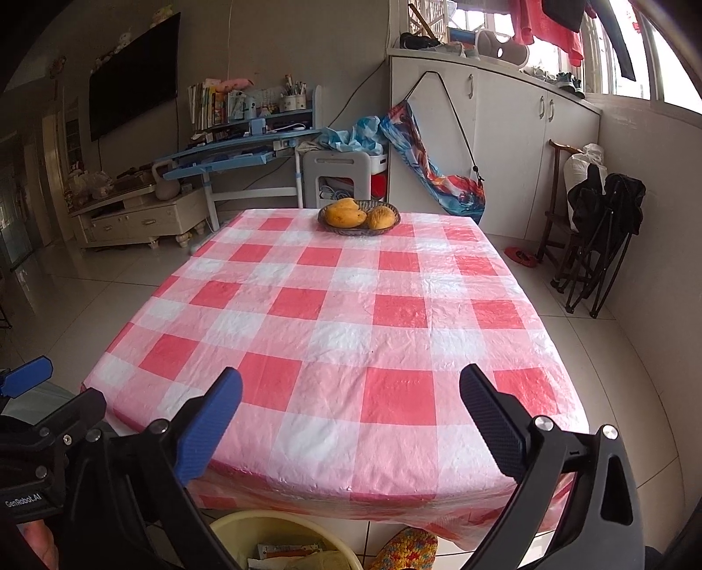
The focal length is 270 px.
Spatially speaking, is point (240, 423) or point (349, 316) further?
point (349, 316)

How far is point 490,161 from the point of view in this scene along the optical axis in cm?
104.7

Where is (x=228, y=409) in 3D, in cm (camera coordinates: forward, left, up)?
(9.5, 5.0, -4.7)

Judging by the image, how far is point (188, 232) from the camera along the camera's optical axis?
1.521m

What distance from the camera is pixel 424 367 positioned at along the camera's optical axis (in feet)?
0.715

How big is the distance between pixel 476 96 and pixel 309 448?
136.6 centimetres

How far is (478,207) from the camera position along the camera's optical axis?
113.2cm

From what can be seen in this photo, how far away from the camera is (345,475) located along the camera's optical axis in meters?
0.144

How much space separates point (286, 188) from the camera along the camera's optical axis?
1.296 meters

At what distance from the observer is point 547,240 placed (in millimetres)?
1151

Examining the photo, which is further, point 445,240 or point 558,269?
point 558,269

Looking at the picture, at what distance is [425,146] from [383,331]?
1108 mm

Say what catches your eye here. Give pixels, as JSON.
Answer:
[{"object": "knitted slipper", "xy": [406, 548]}]

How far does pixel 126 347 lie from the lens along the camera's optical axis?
8.64 inches

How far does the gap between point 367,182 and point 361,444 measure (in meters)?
1.132

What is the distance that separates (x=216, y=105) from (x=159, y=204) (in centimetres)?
66.0

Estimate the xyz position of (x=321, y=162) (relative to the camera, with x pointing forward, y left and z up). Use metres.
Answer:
(1.146, 0.137, 0.620)

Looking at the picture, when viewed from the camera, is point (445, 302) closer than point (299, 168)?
Yes
